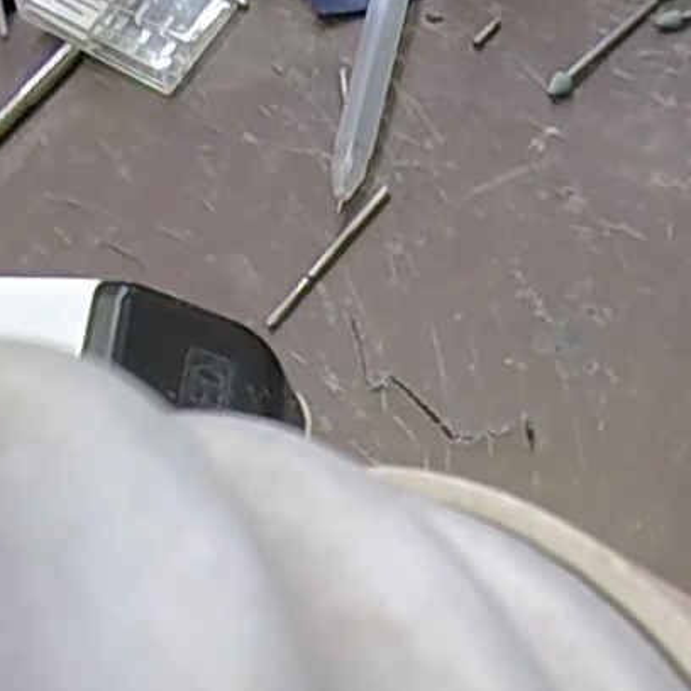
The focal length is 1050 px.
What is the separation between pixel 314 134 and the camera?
0.258 meters

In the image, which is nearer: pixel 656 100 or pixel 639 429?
pixel 639 429

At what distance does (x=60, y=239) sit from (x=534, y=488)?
124mm

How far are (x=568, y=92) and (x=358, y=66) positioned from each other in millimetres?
52

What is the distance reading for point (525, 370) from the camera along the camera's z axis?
0.223 m

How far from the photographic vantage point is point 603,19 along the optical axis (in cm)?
26.8

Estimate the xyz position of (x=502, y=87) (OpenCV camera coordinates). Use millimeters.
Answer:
(39, -64, 259)

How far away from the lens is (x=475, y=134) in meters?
0.253

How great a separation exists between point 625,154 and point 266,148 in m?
0.086

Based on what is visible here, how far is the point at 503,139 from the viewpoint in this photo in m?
0.252

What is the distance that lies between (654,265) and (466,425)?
0.191 feet

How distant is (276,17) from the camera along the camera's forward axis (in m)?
0.278

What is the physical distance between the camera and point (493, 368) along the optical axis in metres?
0.224

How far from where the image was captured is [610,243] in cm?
23.5

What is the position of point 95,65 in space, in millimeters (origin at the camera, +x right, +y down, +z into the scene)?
(-62, -70, 273)

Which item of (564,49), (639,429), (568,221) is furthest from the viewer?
(564,49)

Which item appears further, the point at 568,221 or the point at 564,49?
the point at 564,49

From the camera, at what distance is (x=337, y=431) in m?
0.219

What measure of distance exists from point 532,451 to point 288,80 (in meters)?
0.116

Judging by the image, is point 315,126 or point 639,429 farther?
point 315,126

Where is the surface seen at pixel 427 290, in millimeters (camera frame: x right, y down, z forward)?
(19, -12, 234)

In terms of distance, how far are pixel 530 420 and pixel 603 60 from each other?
0.101 metres

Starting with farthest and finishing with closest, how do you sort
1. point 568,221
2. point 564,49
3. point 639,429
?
point 564,49 > point 568,221 > point 639,429
